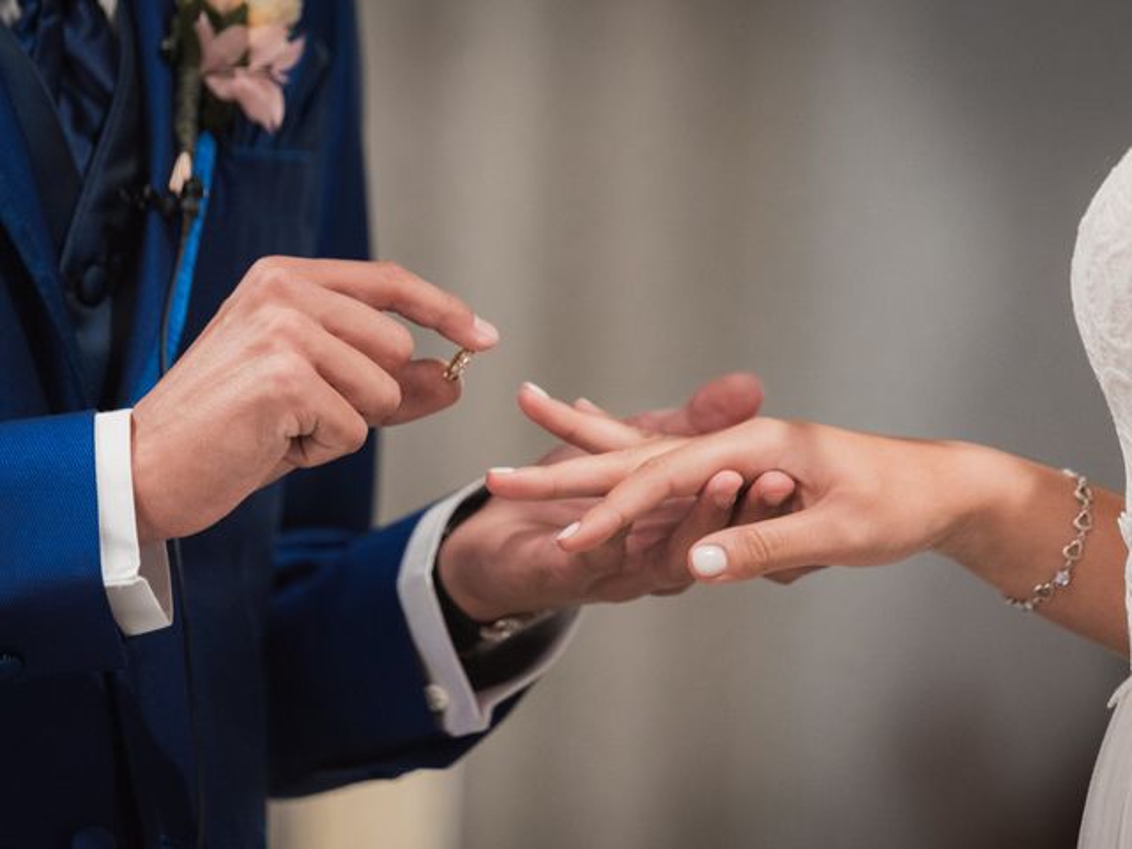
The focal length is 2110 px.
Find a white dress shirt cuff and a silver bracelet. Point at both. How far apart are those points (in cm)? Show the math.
White dress shirt cuff: pixel (437, 639), depth ≈ 76.9 cm
Silver bracelet: pixel (1067, 550), depth ≈ 68.9 cm
Offset in the image plane ≈ 21.4 cm
Depth offset = 76.9 − 68.9 = 8.0 cm
Total distance = √(offset in the image plane² + depth offset²) = √(21.4² + 8.0²) = 22.8 cm
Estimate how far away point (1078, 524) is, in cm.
69.0
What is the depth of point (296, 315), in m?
0.606
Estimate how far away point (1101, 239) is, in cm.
60.1
